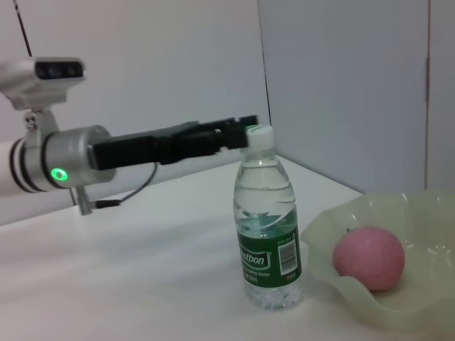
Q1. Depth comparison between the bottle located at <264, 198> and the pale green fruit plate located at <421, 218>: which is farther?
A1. pale green fruit plate

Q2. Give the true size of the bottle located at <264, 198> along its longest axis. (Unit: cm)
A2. 18.3

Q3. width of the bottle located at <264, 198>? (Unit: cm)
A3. 5.7

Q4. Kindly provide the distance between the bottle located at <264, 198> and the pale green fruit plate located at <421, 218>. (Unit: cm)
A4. 20.7

